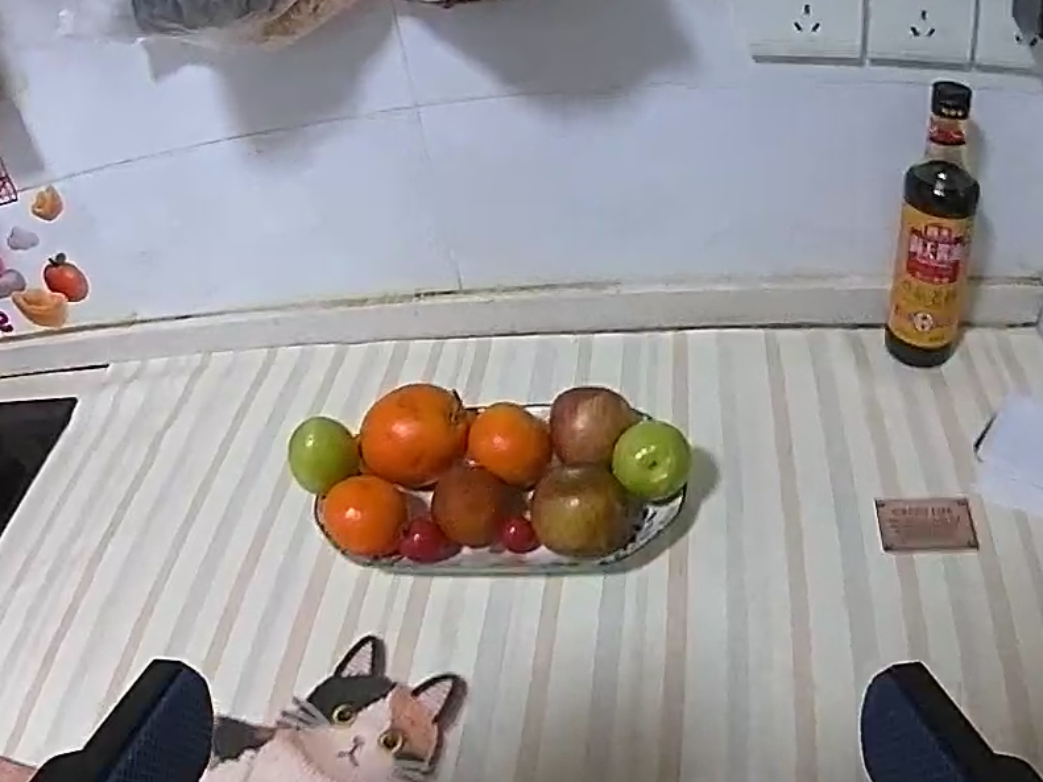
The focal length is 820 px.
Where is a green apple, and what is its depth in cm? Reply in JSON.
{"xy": [653, 462], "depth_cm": 52.8}
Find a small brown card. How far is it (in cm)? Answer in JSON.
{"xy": [917, 528], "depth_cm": 53.1}
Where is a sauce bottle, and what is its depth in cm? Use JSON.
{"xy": [931, 265], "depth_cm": 57.2}
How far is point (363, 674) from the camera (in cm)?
51.6
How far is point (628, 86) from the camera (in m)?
0.575
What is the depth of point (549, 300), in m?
0.719
